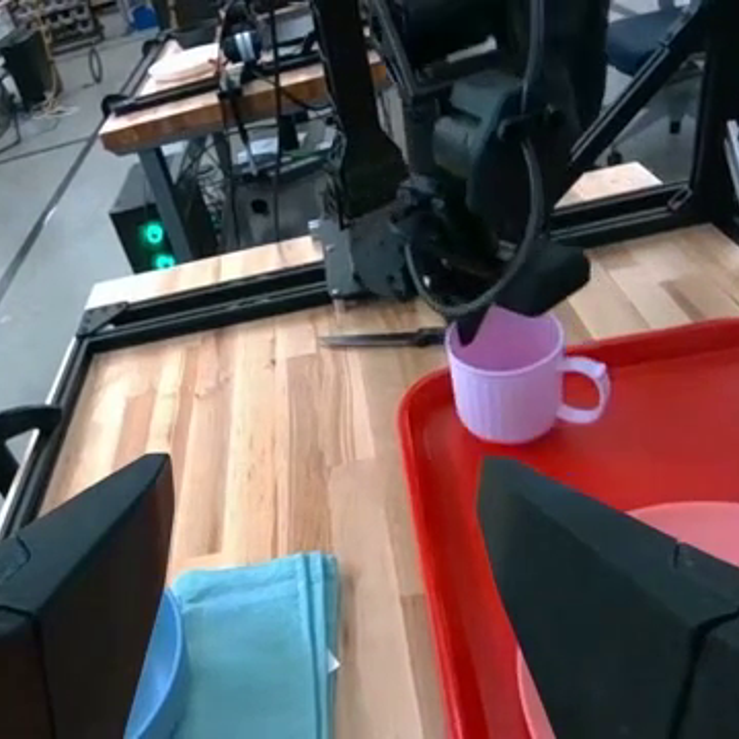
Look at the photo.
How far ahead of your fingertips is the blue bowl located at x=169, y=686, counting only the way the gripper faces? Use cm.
20.8 centimeters
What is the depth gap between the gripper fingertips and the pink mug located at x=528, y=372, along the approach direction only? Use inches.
14.8 inches
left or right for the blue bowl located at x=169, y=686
Left
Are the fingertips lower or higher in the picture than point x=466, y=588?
Higher
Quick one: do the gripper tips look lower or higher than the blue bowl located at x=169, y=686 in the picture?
Higher
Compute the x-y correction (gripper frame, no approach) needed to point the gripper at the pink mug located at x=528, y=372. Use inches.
Right 7.0 inches, down 4.5 inches
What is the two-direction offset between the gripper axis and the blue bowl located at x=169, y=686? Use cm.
Left 7.4 centimeters, down 25.1 centimeters
